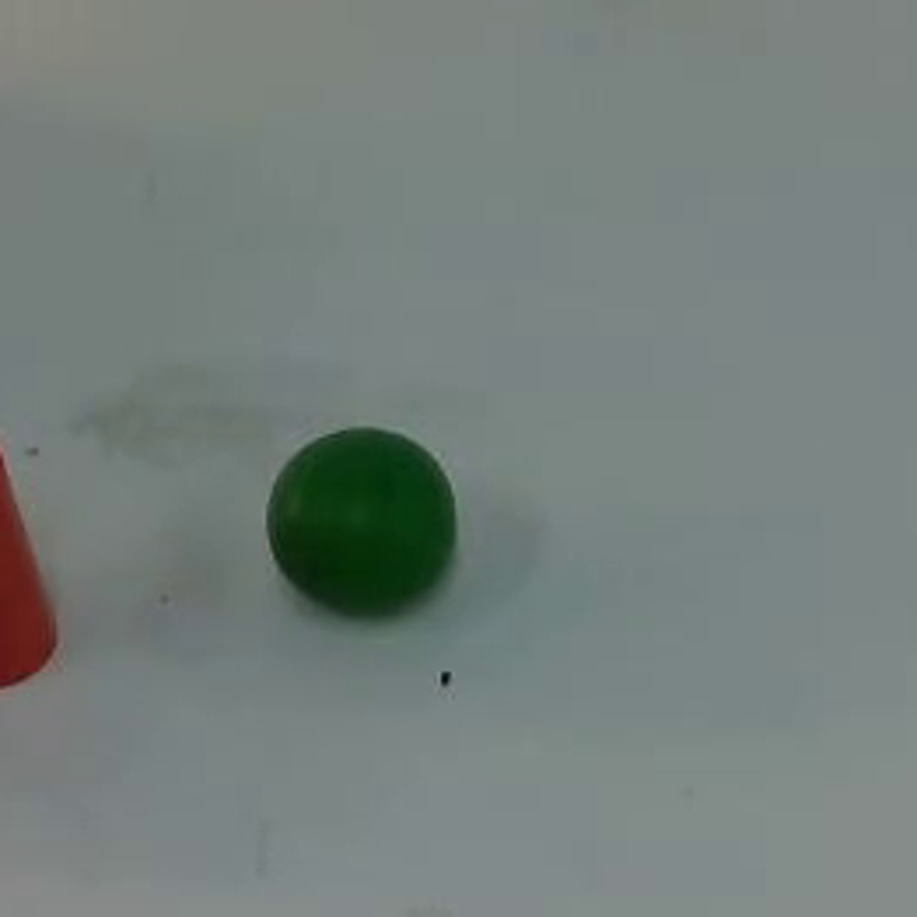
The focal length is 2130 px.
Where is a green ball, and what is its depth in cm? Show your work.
Position in the image: (358, 505)
Edge pixels: (267, 521), (456, 521)
Apparent span = 456 - 267 = 189 px
True span ≈ 4.4 cm
Distance from the camera = focal length × true span / apparent span = 2130 × 4.4 / 189 = 49.6 cm
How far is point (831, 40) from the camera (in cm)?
65.1
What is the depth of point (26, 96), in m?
0.648
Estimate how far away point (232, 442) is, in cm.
55.0
